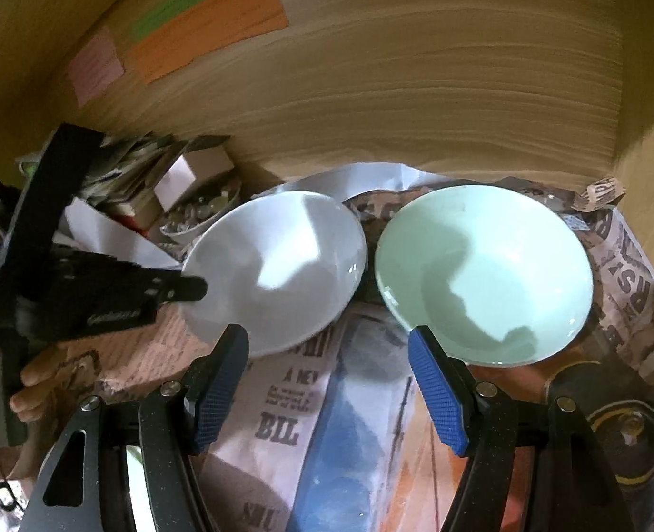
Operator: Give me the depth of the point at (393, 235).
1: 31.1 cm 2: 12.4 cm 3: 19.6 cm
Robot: 3
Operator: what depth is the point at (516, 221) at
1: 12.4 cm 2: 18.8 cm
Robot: 2
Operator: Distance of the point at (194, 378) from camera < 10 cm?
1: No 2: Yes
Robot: 2
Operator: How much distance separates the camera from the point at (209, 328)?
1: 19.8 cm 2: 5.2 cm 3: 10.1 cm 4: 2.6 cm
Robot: 1
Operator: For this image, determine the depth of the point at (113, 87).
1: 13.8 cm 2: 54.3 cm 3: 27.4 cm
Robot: 3
